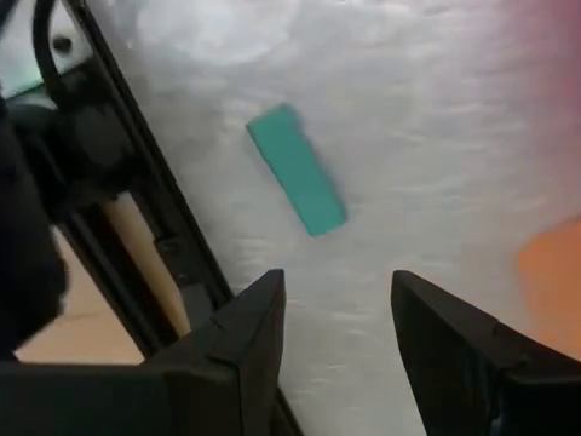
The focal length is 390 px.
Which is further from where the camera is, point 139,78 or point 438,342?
point 139,78

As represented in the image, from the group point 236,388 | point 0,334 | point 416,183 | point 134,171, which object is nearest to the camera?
point 236,388

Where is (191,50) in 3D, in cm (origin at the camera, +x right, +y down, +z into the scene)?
(-5.3, -9.0, 21.1)

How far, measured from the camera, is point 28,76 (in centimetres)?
19.8

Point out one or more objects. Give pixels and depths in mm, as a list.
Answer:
- teal block (297, 168): 215 mm

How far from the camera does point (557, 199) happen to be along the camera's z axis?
0.763ft

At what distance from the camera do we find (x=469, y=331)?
68mm

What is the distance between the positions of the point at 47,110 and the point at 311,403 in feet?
0.909

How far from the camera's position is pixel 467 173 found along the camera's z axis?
0.754 feet

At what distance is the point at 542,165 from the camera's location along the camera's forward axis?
22.5 cm

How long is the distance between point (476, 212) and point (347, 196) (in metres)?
0.079

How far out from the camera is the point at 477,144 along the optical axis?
8.76 inches

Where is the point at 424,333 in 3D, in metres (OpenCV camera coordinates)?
(0.027, 0.024, 0.080)

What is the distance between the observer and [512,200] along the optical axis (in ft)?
0.770

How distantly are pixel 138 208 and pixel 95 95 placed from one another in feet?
0.221

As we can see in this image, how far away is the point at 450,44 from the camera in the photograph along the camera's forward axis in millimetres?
202

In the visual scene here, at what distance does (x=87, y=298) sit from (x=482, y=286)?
26.9cm

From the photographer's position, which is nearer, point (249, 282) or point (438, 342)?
point (438, 342)
